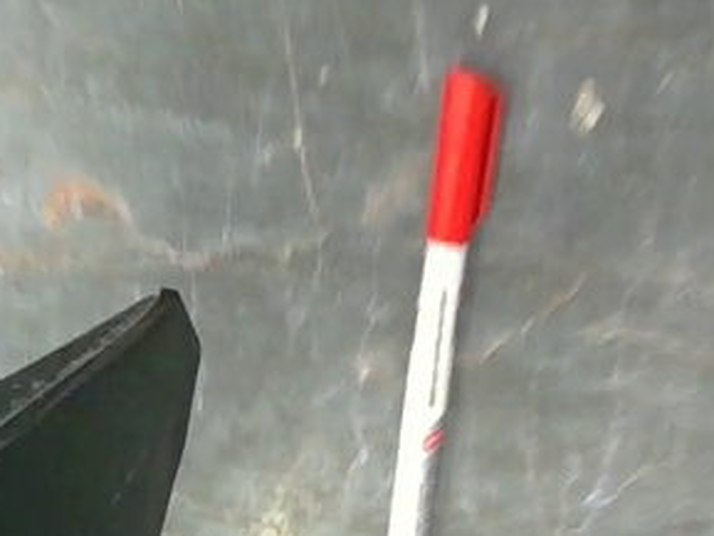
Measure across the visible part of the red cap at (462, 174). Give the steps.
True span ≈ 4.3 cm
Edge pixels: (453, 244), (476, 75)
Apparent span = √((476 − 453)² + (244 − 75)²) = 171 px
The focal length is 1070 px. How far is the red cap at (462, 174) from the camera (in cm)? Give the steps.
Distance from the camera = focal length × true span ÷ apparent span = 1070 × 4.3 ÷ 171 = 26.9 cm
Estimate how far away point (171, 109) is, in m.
0.261
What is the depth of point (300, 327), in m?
0.271
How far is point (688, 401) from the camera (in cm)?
28.6
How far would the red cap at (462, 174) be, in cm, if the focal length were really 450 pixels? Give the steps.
Distance from the camera = focal length × true span ÷ apparent span = 450 × 4.3 ÷ 171 = 11.3 cm
